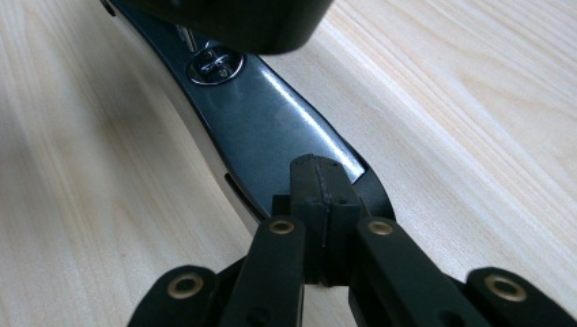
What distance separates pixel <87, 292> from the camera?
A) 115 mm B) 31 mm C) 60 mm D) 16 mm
A)
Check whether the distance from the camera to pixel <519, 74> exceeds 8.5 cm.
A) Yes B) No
A)
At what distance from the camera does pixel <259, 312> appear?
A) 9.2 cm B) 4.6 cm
B)
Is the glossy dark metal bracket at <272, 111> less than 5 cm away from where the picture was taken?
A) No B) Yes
A)
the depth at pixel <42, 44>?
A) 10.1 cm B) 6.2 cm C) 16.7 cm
C)
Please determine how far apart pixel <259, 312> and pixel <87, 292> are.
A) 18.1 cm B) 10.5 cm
B)
